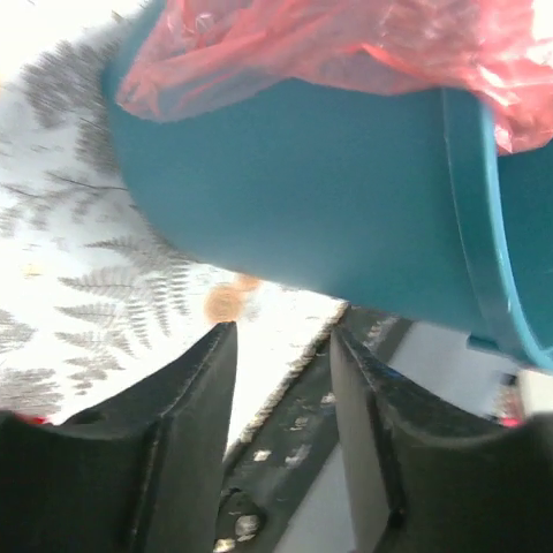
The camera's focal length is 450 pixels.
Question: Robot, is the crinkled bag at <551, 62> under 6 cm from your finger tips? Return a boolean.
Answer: False

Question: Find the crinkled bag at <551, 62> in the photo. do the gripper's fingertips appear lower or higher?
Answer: Lower

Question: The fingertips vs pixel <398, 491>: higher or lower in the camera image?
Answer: Higher

